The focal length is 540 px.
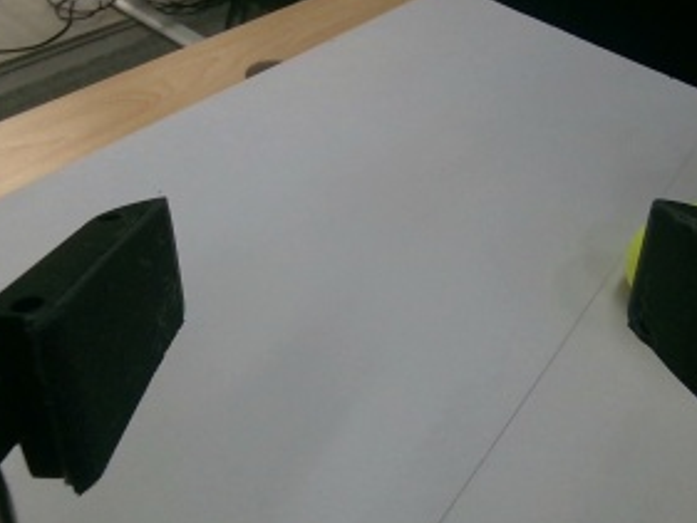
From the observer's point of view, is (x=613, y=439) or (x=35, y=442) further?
(x=613, y=439)

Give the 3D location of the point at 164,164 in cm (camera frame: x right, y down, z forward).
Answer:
(-11.8, -6.2, 35.3)

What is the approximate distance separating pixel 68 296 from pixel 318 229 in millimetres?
256

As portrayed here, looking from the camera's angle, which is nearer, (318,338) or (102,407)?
(102,407)

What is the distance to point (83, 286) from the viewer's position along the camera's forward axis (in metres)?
0.072

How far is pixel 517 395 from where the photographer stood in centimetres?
26.0

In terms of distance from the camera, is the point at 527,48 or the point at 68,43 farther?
the point at 68,43

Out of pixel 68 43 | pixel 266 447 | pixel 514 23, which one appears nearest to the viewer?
pixel 266 447

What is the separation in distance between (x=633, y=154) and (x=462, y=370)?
0.253 m

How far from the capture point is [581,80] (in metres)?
0.473

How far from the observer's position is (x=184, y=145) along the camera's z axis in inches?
14.50

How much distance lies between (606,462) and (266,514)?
15.4 cm

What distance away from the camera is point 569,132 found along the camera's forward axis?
0.416 m

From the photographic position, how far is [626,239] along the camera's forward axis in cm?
34.1

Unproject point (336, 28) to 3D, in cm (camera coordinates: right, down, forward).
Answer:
(-1.2, -23.3, 54.2)

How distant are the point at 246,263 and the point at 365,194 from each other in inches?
3.65

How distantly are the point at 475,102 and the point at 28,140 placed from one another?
1.099 feet

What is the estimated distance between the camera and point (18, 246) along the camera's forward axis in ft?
0.984

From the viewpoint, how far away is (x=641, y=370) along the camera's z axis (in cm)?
27.5

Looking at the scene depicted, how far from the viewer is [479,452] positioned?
0.239 meters

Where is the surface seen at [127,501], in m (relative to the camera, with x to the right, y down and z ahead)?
(-0.087, 0.096, 0.214)

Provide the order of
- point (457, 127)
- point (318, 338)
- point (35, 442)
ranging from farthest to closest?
1. point (457, 127)
2. point (318, 338)
3. point (35, 442)

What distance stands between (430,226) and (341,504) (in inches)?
6.87
